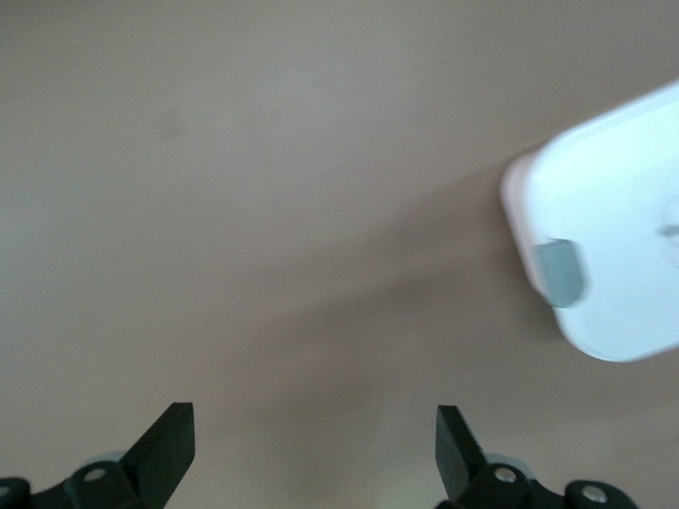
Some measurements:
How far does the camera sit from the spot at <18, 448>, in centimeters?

58.6 cm

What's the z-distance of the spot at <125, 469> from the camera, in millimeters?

112 mm

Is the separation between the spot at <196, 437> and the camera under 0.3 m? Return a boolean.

false

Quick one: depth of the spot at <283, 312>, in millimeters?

538 mm

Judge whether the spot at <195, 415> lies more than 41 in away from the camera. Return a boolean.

false

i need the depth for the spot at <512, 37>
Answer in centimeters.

45.2 cm

